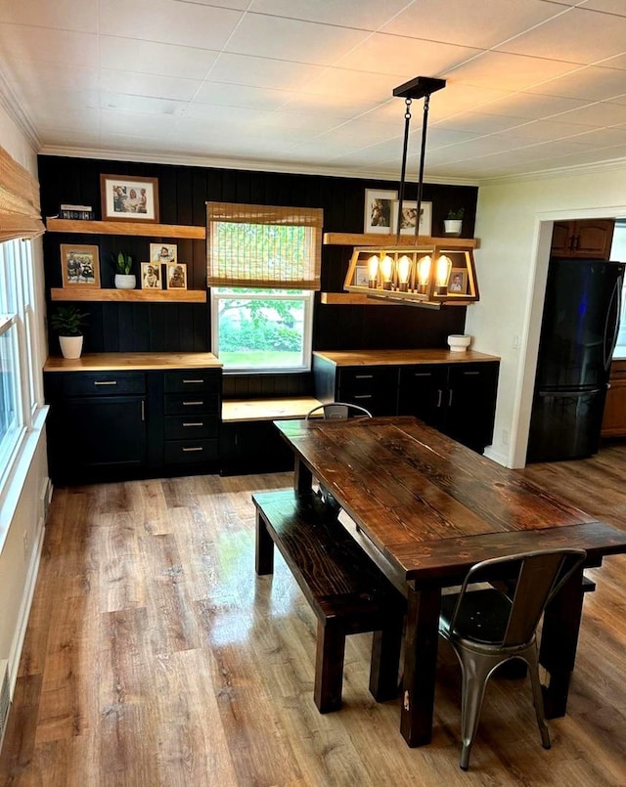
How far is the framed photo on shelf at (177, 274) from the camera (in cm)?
489.1
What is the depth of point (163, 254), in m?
4.85
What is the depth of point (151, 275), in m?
4.83
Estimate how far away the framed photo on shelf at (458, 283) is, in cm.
547.5
